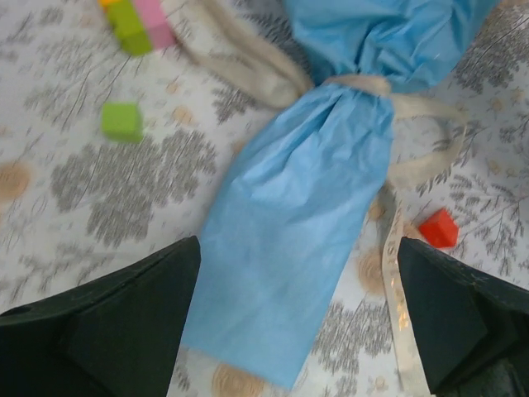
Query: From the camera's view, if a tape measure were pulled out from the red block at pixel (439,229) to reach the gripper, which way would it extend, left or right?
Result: left
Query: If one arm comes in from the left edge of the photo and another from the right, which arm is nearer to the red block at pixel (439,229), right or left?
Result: right
